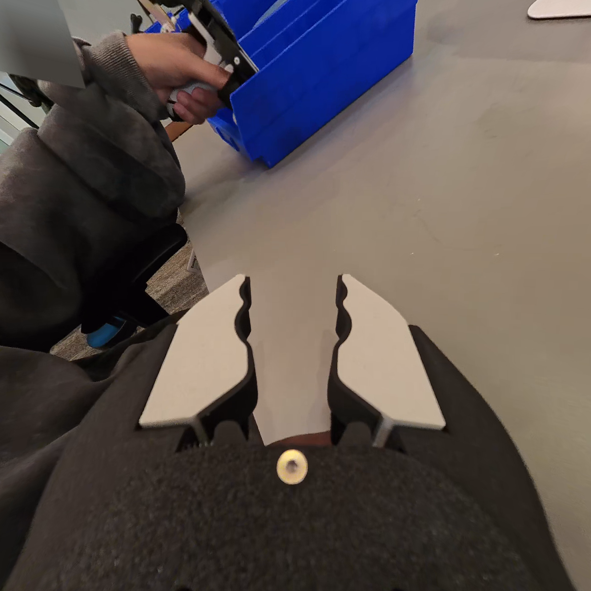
In this image, the depth of the grey table seen at (x=448, y=207) is roughly 212 mm.
From the viewpoint of this photo, the surface at (x=374, y=340) is 85 mm away.
Between the surface at (x=13, y=301) and the surface at (x=525, y=221), the one closer to the camera is the surface at (x=525, y=221).
The image puts the surface at (x=98, y=110) at a depth of 284 mm.
Going straight from the grey table seen at (x=448, y=207) to the surface at (x=374, y=340) covers 186 mm.
